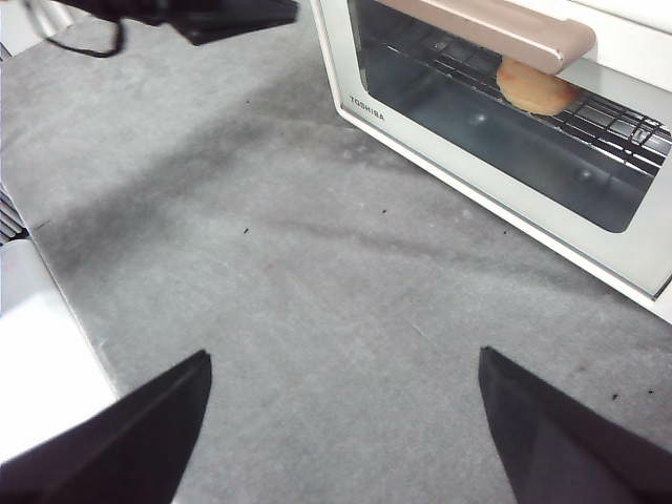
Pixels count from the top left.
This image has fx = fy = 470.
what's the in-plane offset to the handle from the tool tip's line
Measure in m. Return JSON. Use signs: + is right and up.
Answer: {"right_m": 0.085, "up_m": 0.082}
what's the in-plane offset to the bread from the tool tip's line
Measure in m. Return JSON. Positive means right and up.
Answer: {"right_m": 0.116, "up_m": 0.057}
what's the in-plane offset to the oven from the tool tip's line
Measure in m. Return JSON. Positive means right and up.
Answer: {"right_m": 0.153, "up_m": 0.005}
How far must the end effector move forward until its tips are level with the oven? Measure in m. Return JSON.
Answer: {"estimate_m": 0.203}
